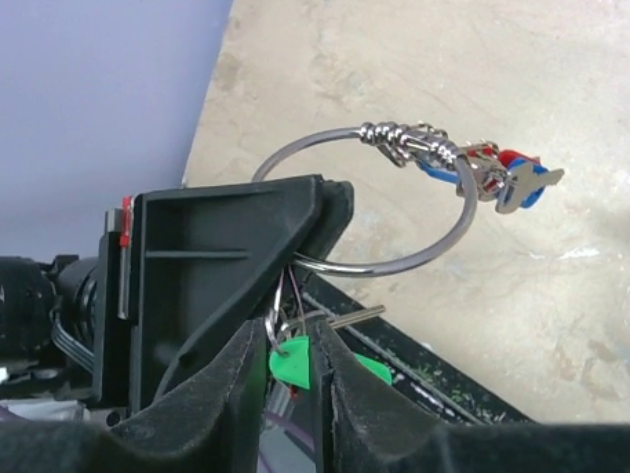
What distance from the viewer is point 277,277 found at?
0.183 metres

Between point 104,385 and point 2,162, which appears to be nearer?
point 104,385

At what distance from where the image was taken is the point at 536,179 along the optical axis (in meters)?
0.253

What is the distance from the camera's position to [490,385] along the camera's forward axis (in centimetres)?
40.5

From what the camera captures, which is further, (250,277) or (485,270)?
(485,270)

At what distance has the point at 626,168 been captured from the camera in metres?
0.358

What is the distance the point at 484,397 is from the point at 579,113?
0.216 meters

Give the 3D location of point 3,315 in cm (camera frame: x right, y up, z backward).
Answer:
(-14.7, -3.7, -24.4)

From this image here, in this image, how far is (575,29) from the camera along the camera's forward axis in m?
0.388

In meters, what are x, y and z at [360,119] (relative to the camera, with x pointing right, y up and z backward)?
(0.041, 0.108, -0.513)

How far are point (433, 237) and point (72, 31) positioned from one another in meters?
0.440

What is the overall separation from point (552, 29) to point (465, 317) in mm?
216

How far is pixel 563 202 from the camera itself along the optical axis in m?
0.382

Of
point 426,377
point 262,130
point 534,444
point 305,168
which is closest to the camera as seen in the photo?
point 534,444

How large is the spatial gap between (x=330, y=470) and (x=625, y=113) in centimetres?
35.6

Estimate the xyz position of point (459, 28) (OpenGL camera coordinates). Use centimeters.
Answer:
(11.5, 16.6, -45.0)

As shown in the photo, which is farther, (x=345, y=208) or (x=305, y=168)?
(x=305, y=168)

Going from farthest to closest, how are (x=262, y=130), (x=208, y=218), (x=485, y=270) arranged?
(x=262, y=130) → (x=485, y=270) → (x=208, y=218)

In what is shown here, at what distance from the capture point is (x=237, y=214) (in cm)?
19.0

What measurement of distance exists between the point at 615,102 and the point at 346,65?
0.801 ft

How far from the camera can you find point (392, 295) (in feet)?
1.546

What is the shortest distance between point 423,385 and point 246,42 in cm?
43.2

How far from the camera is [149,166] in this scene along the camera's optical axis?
70.3 centimetres
